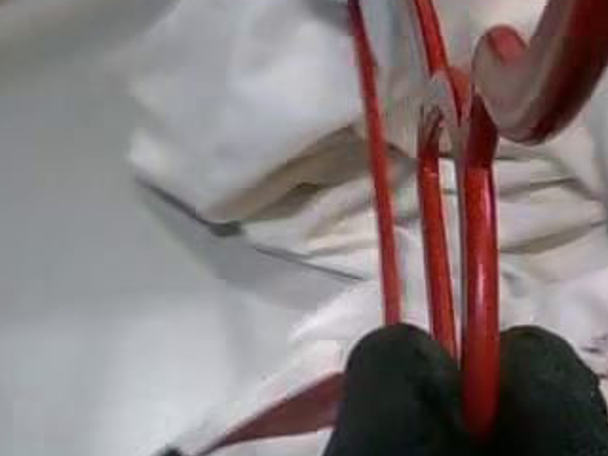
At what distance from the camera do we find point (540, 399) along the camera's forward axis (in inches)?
2.83

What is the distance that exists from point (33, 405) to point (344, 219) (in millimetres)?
109

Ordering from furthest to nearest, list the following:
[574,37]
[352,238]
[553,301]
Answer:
[352,238]
[553,301]
[574,37]

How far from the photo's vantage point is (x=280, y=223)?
0.263m

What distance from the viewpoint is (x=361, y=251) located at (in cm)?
24.9

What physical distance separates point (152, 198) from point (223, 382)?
0.345 ft

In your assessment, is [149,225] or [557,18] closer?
[557,18]

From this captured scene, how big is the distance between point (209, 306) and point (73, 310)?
4.4cm

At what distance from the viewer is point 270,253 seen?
0.264 metres

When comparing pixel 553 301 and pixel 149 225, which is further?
pixel 149 225

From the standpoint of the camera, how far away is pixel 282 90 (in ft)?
0.845

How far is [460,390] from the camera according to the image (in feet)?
0.257

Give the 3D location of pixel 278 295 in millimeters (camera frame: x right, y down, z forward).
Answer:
(-8, 22, 247)

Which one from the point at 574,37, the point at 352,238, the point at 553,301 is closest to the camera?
the point at 574,37

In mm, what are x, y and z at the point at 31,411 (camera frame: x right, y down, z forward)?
(-76, 52, 224)

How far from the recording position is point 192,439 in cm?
20.3

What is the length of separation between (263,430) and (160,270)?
91mm

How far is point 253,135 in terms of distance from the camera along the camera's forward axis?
259 millimetres

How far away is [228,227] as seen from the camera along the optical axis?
0.281 metres

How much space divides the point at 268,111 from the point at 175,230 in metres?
0.059

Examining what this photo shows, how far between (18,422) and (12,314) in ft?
0.158

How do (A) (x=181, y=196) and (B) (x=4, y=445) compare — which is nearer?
(B) (x=4, y=445)

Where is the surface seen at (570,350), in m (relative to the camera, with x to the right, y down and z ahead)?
(0.030, 0.014, 0.082)
